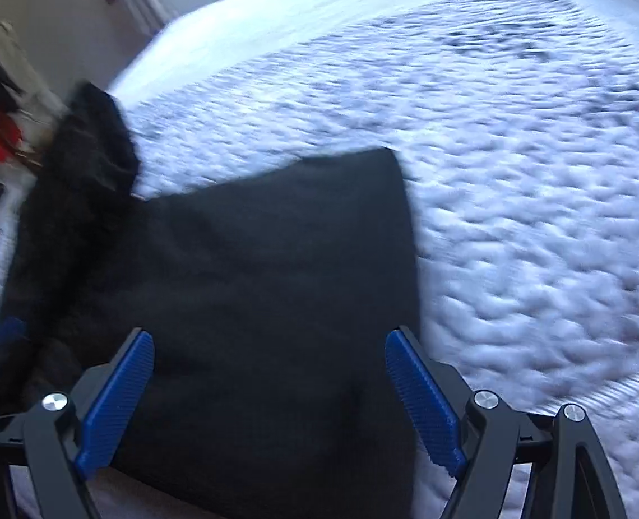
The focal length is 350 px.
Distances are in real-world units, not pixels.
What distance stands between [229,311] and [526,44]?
0.469m

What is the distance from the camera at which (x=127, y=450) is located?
14.2 cm

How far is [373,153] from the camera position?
0.713 ft

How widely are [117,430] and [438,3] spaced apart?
73.9 cm

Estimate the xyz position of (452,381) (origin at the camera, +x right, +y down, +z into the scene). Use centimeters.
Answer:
(3.8, 3.5, 8.8)

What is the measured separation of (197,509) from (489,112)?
38.8cm

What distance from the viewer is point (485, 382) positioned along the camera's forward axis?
6.64 inches

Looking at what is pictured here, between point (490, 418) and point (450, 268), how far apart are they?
14.9 cm

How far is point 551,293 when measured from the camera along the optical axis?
0.173m

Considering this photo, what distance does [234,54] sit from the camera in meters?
0.685

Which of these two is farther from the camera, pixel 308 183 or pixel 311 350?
pixel 308 183

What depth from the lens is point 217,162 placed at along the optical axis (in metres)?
0.382

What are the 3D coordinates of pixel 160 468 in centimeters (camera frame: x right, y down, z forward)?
(-7.4, 10.6, 13.5)

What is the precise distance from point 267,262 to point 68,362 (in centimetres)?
16.4

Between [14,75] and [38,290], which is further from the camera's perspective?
[14,75]

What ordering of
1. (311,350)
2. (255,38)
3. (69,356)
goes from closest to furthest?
1. (311,350)
2. (69,356)
3. (255,38)

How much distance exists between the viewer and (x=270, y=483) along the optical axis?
126mm

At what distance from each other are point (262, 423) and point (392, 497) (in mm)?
69

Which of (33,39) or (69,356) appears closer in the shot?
(69,356)

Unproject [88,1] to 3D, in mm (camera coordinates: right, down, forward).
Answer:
(-1547, -1814, 1481)

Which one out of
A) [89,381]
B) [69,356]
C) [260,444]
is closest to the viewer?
[89,381]

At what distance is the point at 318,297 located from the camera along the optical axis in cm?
16.9

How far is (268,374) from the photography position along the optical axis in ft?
0.494
